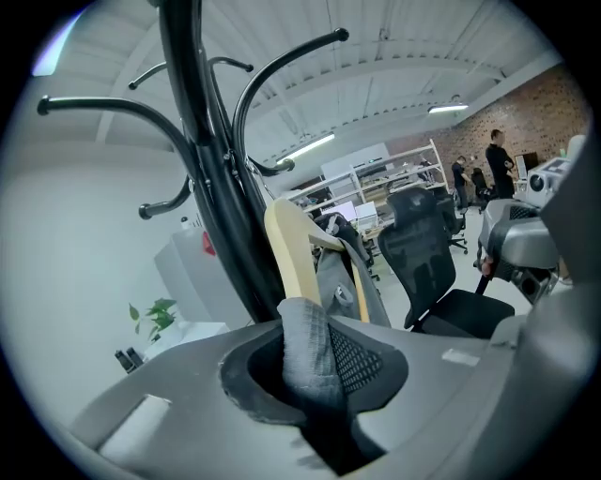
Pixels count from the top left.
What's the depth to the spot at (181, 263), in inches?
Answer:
Estimated at 27.9in.
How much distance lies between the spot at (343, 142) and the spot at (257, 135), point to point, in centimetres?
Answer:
201.3cm or so.
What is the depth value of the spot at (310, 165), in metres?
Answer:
Around 3.249m.
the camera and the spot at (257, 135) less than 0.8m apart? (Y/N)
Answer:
N
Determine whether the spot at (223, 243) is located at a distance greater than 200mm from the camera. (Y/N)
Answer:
N
